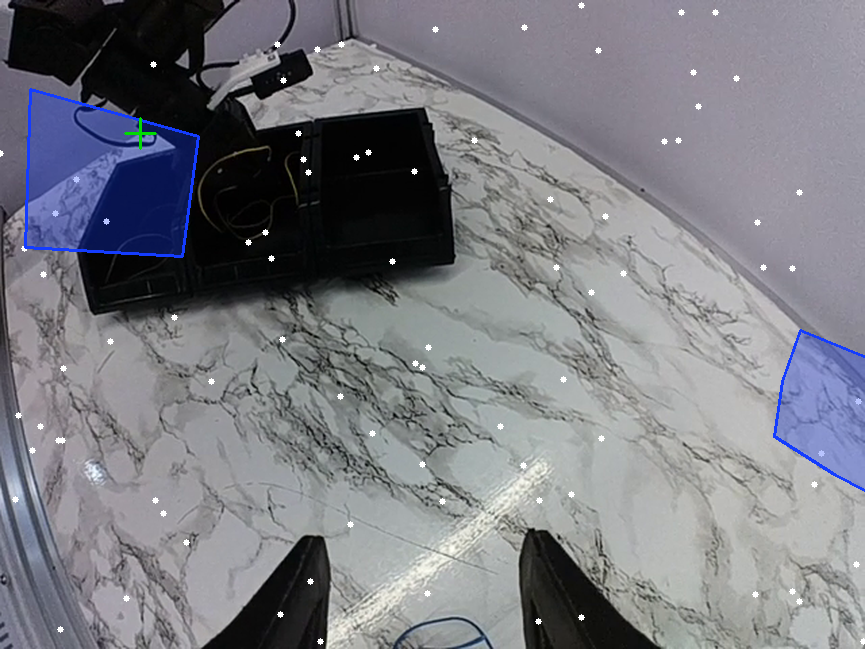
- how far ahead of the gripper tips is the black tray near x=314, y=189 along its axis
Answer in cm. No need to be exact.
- 34 centimeters.
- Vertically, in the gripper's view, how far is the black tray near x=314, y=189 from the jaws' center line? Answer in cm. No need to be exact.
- 2 centimeters up.
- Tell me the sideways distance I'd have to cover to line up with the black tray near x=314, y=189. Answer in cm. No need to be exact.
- 9 centimeters left.
